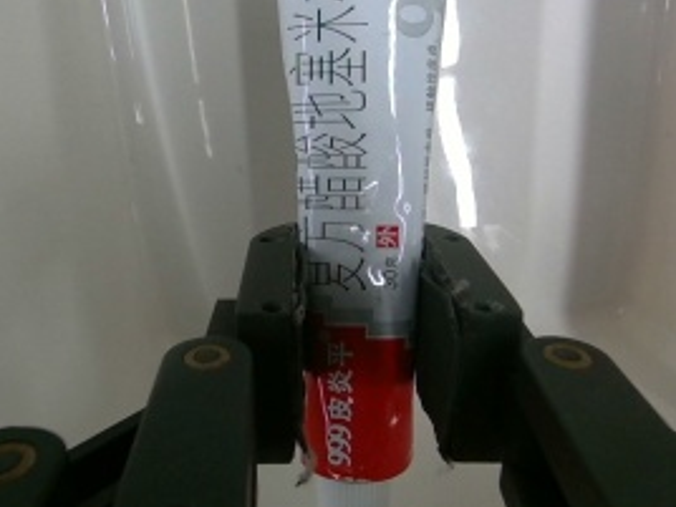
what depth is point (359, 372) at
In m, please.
Close to 0.095 meters.

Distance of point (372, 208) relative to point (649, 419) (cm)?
4.5 centimeters

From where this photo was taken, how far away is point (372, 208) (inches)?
I'd estimate 3.4 inches.

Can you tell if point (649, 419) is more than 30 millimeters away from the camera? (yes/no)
yes

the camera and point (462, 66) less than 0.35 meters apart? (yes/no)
yes

